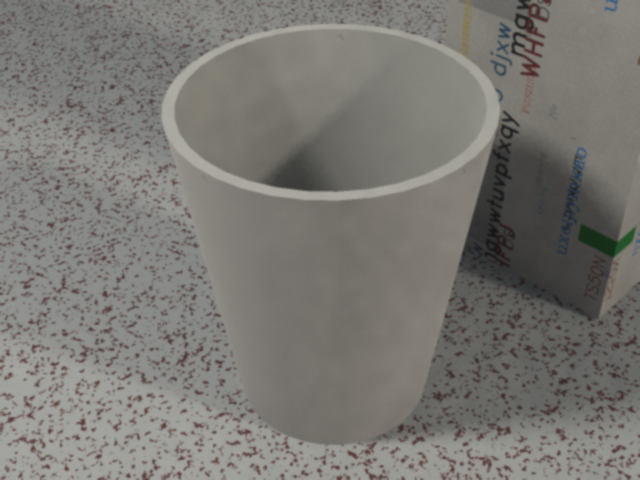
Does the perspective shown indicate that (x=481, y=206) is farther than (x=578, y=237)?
Yes

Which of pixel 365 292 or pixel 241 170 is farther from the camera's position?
pixel 241 170

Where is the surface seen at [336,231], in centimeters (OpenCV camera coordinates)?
(0.4, -0.2, 19.3)

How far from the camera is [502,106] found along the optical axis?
0.918ft

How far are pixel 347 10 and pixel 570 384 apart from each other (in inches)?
10.47

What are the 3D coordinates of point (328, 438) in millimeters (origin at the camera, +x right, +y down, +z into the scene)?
(2, 56, 254)

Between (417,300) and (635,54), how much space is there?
0.292 feet

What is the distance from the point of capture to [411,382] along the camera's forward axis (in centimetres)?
25.0

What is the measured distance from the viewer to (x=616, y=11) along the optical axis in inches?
9.30

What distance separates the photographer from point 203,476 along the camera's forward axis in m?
0.249

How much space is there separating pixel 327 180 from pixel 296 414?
0.070 metres

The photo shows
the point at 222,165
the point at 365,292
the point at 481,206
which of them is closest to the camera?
the point at 365,292

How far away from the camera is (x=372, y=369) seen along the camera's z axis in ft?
0.764

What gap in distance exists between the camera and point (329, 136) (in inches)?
10.37

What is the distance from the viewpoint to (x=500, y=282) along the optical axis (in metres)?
0.308

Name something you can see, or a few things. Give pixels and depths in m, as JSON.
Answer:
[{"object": "cup", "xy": [332, 260], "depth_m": 0.200}]

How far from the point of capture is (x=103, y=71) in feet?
1.401

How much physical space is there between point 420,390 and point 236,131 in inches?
3.60
